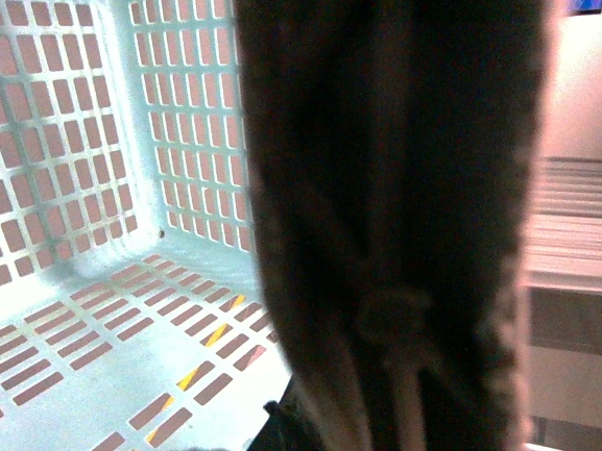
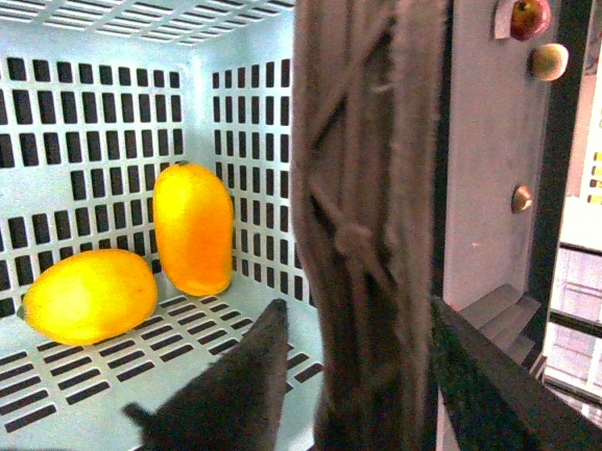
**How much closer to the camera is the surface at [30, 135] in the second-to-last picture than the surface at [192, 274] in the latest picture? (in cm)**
6.7 cm

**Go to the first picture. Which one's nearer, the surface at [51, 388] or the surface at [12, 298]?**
the surface at [51, 388]

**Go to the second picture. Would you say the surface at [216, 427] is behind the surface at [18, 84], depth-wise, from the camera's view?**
no

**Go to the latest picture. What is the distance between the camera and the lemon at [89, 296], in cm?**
27.9 cm

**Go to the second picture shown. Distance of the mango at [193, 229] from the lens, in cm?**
32.0 cm

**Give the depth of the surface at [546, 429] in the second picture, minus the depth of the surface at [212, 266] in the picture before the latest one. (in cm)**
-25.4 cm

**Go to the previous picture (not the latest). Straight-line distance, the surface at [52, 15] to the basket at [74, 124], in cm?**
6.8 cm

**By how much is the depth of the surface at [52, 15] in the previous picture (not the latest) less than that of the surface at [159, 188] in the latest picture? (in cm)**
5.5 cm

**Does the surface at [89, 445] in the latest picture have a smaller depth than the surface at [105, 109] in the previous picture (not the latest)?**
yes

